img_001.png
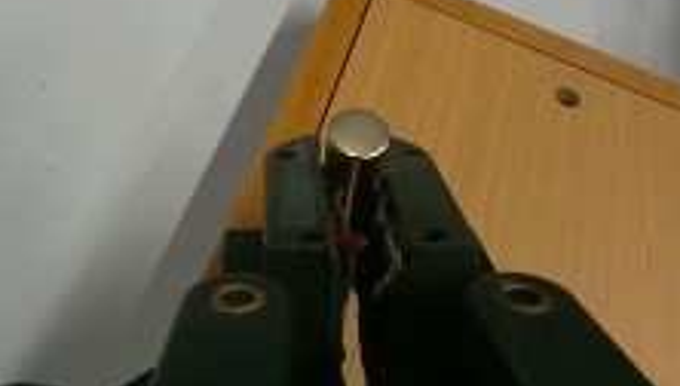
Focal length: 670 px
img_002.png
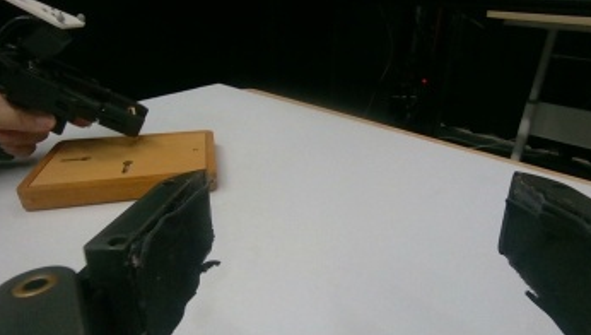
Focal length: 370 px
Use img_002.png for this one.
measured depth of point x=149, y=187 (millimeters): 363
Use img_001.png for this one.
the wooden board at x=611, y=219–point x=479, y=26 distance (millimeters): 55
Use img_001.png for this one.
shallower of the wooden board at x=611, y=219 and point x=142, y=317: point x=142, y=317
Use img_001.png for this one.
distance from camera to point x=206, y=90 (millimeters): 153
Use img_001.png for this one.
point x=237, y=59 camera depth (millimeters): 161
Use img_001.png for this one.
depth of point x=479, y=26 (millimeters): 166
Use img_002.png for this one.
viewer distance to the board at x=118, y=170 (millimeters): 372
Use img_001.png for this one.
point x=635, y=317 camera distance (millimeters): 134
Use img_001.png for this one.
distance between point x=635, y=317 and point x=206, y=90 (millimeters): 102
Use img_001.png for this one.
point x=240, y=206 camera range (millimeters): 116
